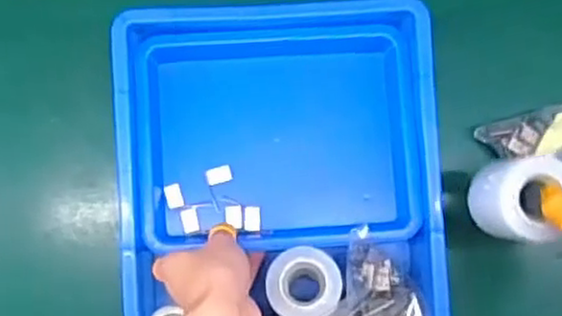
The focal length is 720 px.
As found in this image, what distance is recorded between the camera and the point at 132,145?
1.799ft

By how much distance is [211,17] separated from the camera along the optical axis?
0.570 m

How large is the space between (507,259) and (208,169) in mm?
304

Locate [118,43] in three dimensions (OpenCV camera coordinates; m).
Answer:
(-0.123, -0.087, 0.545)

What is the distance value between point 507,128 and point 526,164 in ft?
0.384

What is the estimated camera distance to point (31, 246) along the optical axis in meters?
0.597

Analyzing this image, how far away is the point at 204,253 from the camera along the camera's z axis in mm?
497

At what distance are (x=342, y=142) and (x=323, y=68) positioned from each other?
6.3 cm

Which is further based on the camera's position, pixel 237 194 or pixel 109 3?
pixel 109 3

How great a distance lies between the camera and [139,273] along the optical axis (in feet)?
1.769

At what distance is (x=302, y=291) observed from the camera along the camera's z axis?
57.8 centimetres

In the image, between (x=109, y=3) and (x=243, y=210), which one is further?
(x=109, y=3)

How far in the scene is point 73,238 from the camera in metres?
0.600

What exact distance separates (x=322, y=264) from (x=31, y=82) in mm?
304

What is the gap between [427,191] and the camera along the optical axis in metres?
0.554

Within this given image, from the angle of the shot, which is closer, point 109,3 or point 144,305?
point 144,305

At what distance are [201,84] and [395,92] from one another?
0.512 ft

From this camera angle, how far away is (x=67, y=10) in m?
0.636

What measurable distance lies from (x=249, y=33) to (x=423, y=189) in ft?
0.613

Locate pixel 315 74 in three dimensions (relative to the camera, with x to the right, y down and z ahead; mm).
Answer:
(28, -69, 594)

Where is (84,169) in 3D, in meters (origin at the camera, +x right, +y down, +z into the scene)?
(-0.168, 0.010, 0.610)
